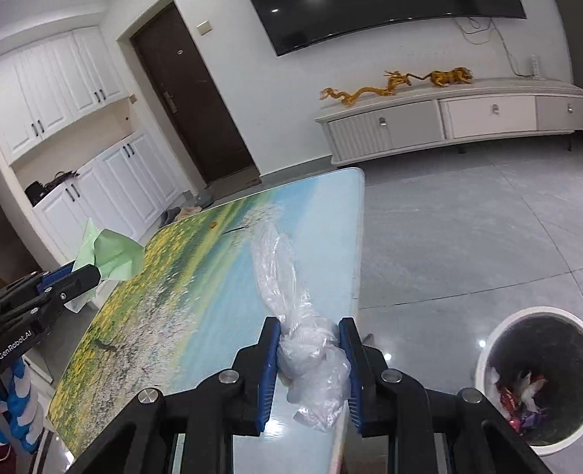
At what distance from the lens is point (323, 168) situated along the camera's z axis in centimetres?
178.7

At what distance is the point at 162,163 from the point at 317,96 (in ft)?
5.918

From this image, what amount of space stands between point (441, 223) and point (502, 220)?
0.861 feet

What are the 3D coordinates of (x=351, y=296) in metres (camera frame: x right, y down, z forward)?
(0.059, 0.058, 0.256)

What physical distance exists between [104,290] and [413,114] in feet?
7.729

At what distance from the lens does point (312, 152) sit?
1.742 m

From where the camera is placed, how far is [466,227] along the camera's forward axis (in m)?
0.857

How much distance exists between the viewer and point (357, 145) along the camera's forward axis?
1334 millimetres

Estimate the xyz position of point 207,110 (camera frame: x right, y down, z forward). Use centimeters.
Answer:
(-82.1, -123.9, 232.8)

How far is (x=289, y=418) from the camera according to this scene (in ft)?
0.587

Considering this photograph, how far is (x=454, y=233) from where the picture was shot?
865 mm

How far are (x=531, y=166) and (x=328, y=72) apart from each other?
49.28 inches

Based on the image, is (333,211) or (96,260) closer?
(96,260)

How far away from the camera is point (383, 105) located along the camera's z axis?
1.168 m

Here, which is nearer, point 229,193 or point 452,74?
point 452,74

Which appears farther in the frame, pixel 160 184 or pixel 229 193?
pixel 160 184

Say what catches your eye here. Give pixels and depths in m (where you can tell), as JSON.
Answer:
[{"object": "green paper", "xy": [112, 250], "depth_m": 0.197}, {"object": "clear plastic bag", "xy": [300, 320]}, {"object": "bin", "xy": [488, 359], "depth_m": 0.298}]

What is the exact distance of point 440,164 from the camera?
4.183 feet
